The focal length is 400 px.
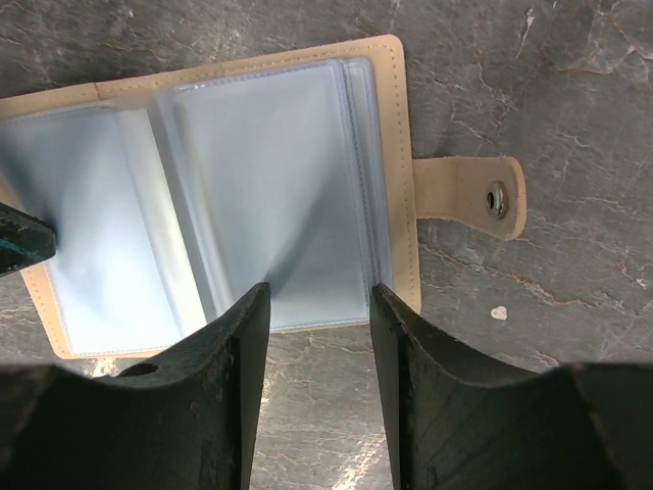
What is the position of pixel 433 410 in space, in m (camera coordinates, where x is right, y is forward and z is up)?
(0.019, 0.069, -0.029)

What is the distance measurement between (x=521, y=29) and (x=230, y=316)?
128 millimetres

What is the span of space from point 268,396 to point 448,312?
0.290 feet

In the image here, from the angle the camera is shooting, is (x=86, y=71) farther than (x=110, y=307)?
No

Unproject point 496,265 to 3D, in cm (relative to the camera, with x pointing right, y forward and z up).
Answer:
(6.7, 15.6, -0.8)

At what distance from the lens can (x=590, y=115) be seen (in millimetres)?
136

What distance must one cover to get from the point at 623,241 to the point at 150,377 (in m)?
0.168

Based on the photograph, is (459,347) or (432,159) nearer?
(459,347)

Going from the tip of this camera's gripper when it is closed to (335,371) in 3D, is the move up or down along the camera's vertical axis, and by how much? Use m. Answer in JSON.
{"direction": "down", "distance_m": 0.037}

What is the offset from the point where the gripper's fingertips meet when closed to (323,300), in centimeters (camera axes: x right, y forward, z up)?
(0.2, 1.0, -0.4)

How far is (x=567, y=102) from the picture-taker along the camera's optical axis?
0.135 metres

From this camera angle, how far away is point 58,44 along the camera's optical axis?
13.2 cm

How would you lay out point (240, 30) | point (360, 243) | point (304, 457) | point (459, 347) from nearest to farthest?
point (459, 347)
point (240, 30)
point (360, 243)
point (304, 457)

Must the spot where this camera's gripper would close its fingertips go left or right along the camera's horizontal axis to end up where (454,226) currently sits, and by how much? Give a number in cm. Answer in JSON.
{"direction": "right", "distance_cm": 5.1}

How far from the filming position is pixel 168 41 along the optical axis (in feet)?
0.430

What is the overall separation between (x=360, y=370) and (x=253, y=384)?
0.234 ft

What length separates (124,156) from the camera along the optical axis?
0.140 m

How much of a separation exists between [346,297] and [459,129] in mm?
75

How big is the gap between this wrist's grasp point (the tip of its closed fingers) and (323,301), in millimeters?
11

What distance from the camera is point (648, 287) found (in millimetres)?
158

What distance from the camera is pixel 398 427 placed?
10.1cm

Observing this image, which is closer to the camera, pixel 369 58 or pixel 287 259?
pixel 369 58

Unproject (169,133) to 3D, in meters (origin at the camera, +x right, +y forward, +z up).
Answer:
(-0.054, 0.138, 0.039)

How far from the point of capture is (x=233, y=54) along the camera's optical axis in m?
0.132

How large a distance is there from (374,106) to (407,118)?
1.2 centimetres

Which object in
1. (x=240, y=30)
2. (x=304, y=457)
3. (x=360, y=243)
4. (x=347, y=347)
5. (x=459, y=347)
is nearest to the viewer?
(x=459, y=347)

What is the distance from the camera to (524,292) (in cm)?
16.0
